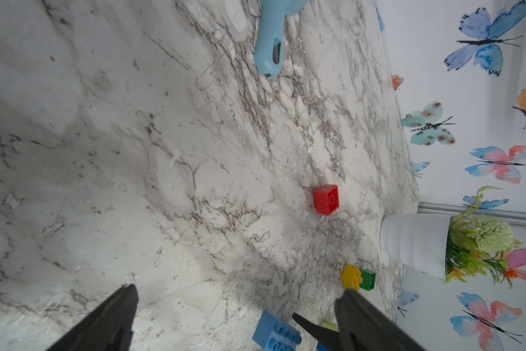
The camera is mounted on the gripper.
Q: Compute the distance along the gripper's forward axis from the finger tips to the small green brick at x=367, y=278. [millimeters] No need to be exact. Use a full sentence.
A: The forward distance from the fingertips along the approach axis to the small green brick at x=367, y=278 is 224 millimetres.
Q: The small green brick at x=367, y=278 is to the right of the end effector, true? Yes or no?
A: Yes
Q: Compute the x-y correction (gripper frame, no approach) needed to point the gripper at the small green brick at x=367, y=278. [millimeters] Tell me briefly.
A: Shift 260 millimetres to the right and 268 millimetres down.
